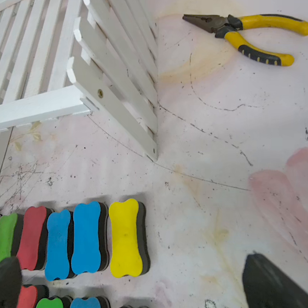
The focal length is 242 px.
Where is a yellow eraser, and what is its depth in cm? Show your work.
Position in the image: (126, 237)
Edges: (111, 239), (145, 236)
Size in the image = sqrt((145 - 111)^2 + (239 - 236)^2) = 34 px
Actual size: about 3.6 cm
Distance = focal length * actual size / size in the image = 242 * 3.6 / 34 = 25.6 cm
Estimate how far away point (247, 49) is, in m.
0.285
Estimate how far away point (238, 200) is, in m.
0.240
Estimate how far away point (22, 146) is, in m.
0.418
